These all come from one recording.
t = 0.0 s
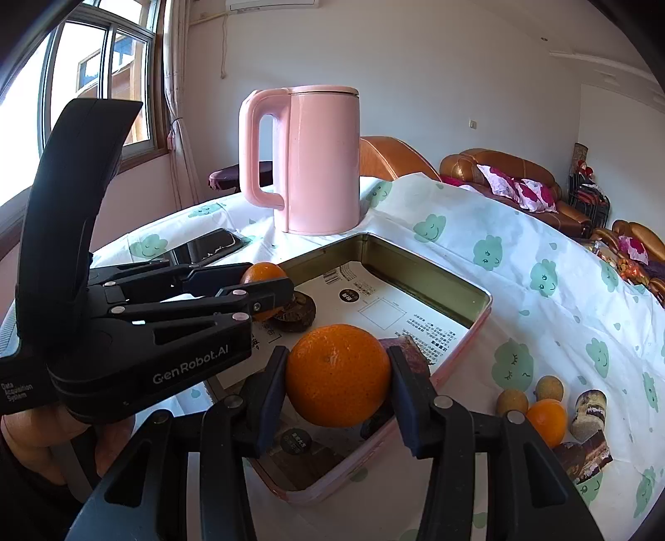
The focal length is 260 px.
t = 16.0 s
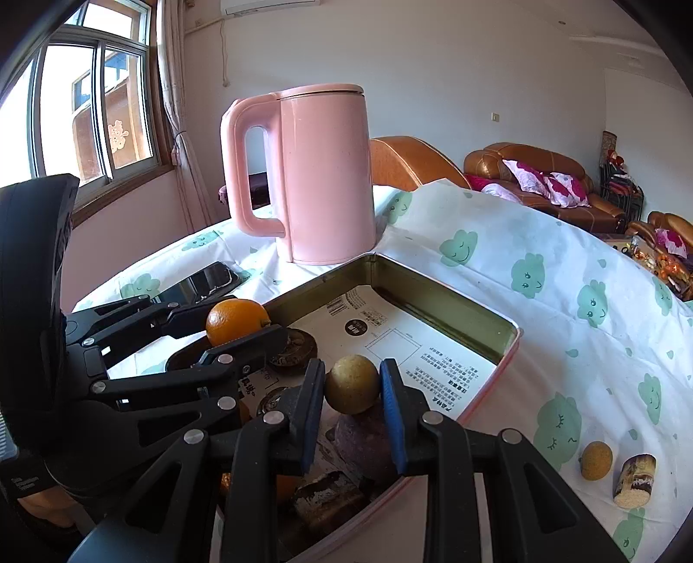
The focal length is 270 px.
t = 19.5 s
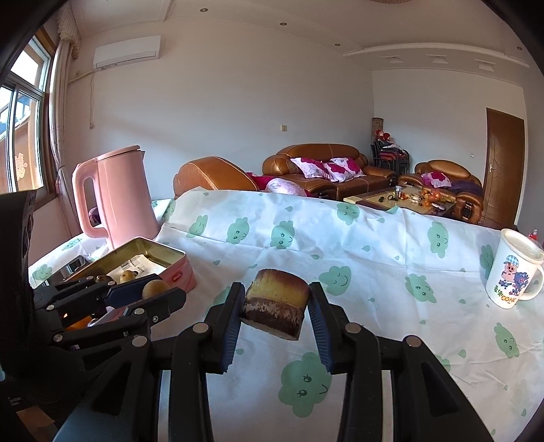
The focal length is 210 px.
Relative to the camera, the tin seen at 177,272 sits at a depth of 23.7 centimetres.
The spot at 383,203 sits 155.3 centimetres from the camera.
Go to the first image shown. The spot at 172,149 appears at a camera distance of 143.3 centimetres.
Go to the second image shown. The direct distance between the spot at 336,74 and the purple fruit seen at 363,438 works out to 241.9 centimetres.
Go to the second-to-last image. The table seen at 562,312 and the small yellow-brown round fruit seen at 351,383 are 25.7 centimetres apart.
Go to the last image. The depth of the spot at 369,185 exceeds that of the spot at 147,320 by 253.9 centimetres.
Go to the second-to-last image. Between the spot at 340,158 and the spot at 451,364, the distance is 23.0 centimetres.
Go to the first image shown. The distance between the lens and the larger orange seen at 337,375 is 9.2 centimetres.
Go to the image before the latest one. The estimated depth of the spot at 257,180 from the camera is 159.6 centimetres.
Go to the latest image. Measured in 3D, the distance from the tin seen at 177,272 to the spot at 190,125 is 239.5 centimetres.
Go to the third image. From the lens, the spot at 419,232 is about 29.4 centimetres away.
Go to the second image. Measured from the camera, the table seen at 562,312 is 22.0 centimetres away.
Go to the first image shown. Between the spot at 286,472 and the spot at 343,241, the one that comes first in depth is the spot at 286,472.
